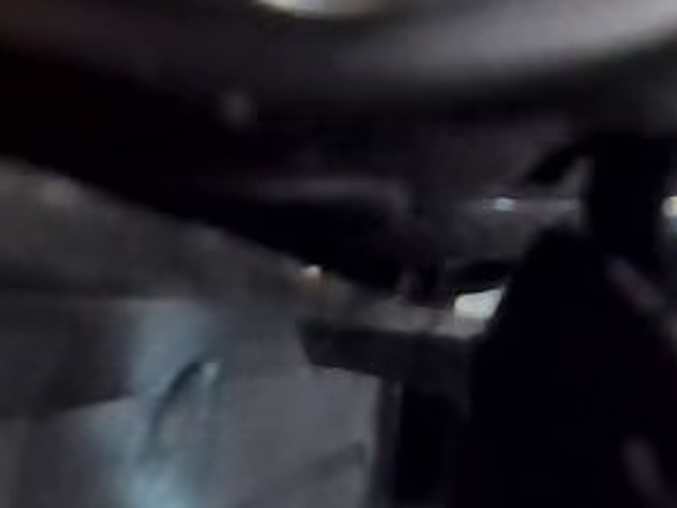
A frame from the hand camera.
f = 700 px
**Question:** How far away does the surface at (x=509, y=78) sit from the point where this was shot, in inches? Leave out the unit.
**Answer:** 1.7

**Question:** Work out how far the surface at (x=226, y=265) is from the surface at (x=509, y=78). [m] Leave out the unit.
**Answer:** 0.031

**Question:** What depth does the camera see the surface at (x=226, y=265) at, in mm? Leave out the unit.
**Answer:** 64

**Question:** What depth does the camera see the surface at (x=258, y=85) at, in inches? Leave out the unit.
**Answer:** 1.7

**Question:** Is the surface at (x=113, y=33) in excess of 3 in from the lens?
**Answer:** No.

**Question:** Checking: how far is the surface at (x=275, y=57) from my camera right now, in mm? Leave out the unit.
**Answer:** 42

